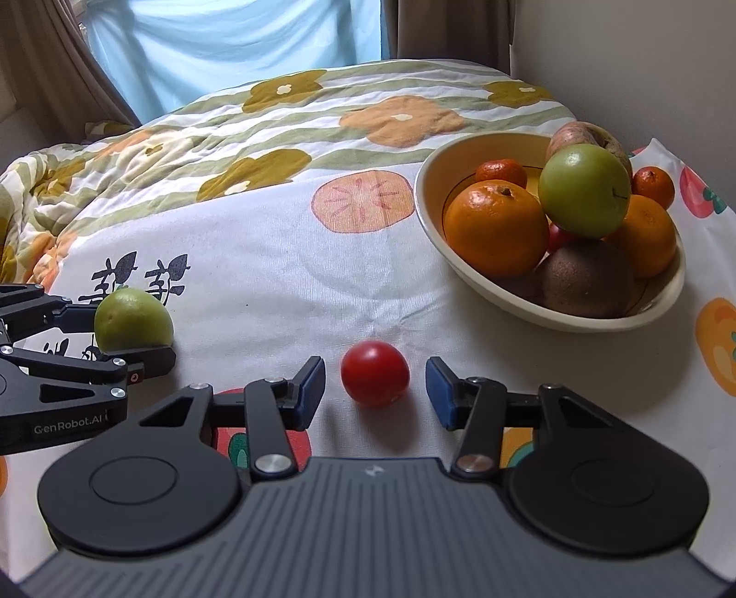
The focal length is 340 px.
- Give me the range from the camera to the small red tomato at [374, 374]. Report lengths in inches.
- Approximately 5.6 in
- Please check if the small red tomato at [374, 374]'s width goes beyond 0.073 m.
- No
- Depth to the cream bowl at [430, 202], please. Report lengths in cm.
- Approximately 21.6 cm
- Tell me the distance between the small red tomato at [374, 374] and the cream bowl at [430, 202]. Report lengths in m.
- Approximately 0.122 m
